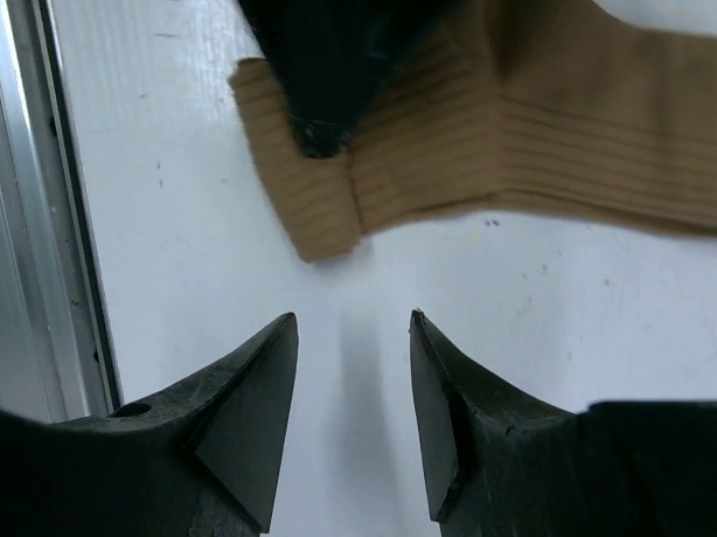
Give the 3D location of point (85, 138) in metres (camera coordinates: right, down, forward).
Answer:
(-0.118, -0.056, 0.199)

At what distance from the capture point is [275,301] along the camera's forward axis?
0.702 feet

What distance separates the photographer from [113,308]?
21.3 centimetres

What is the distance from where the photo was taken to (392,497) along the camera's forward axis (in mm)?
234

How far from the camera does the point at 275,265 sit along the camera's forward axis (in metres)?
0.21

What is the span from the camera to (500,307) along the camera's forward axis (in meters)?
0.22

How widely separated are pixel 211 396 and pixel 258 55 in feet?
0.52

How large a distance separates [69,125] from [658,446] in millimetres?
234

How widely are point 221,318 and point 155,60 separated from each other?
0.12m

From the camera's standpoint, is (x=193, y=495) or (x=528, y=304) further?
(x=528, y=304)

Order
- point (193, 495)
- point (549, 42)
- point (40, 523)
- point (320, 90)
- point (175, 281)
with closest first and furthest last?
point (40, 523)
point (193, 495)
point (320, 90)
point (549, 42)
point (175, 281)

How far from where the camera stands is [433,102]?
7.31 inches

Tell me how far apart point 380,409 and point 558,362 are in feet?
0.30

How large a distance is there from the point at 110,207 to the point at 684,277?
0.883 ft

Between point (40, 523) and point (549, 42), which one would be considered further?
point (549, 42)

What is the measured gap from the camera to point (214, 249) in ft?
0.69

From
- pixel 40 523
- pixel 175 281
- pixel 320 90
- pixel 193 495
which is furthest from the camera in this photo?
pixel 175 281

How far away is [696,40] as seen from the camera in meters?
0.19

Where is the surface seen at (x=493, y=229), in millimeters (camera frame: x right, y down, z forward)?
(62, -18, 209)

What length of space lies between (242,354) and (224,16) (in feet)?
0.50

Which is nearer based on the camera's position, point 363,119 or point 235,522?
point 235,522

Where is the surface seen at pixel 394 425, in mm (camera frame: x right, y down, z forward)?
(18, 78, 226)

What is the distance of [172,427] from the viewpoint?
6.3 centimetres
